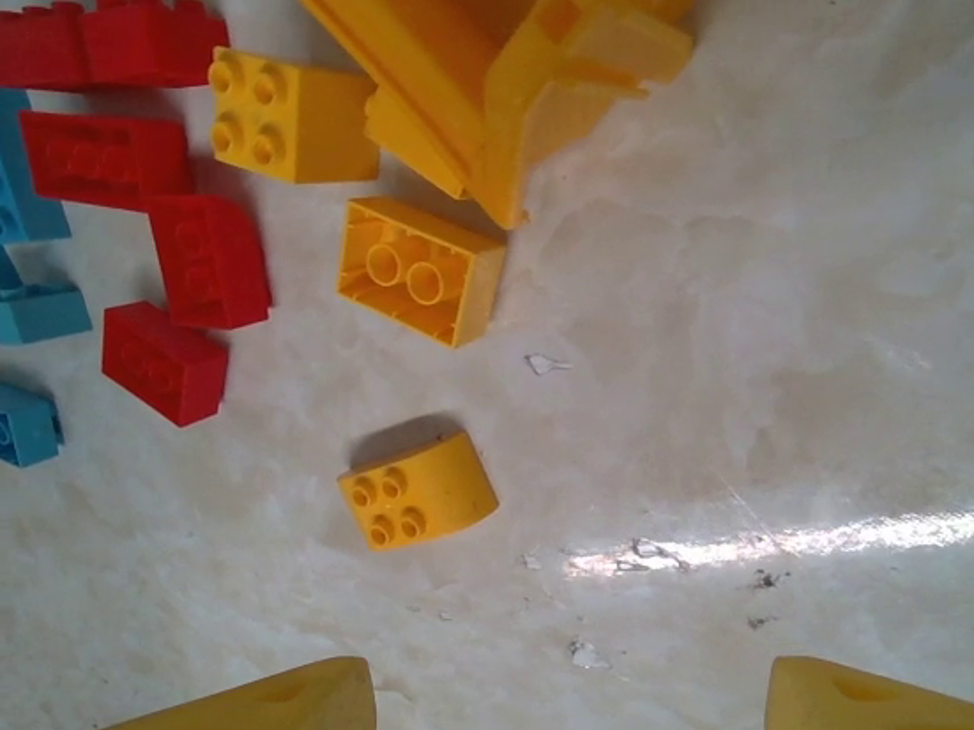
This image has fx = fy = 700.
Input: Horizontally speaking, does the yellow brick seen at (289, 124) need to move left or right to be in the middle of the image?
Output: Right
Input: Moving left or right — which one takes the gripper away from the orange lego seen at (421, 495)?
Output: Right
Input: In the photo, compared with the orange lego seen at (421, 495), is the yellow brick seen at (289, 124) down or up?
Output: Up
